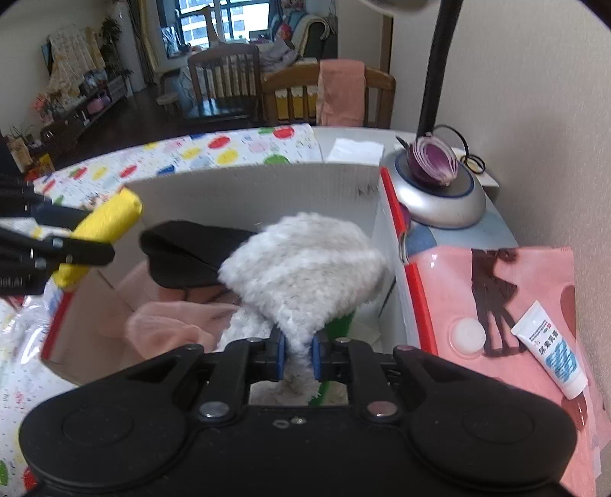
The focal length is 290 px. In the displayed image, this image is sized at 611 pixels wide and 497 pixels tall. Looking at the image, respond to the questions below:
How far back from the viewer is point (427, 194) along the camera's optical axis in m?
0.332

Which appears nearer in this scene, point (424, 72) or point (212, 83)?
point (424, 72)

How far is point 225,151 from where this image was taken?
0.467m

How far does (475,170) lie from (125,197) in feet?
1.690

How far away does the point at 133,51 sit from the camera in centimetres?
295.4

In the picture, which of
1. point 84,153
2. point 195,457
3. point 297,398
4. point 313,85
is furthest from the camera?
point 84,153

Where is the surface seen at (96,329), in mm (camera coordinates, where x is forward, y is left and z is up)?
(203, 184, -62)

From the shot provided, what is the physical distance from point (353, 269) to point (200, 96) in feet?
5.830

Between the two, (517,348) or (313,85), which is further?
(313,85)

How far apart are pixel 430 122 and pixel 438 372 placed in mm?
379

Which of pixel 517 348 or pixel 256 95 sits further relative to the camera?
pixel 256 95

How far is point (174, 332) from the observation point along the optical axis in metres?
0.178

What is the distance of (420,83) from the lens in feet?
1.992

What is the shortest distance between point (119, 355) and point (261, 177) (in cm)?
22.7

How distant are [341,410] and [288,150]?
17.83 inches

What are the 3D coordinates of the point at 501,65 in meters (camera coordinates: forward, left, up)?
(0.297, -0.337, 0.326)

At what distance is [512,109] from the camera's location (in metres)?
0.314

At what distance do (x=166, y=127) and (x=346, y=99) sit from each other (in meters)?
2.162

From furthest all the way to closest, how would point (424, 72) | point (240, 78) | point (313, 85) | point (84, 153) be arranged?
point (84, 153) > point (240, 78) > point (313, 85) > point (424, 72)

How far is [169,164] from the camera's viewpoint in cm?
46.1

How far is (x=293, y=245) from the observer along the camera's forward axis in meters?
0.157

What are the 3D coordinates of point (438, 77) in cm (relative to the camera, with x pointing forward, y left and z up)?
(28.4, -18.2, 24.1)

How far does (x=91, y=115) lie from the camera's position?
253.3cm
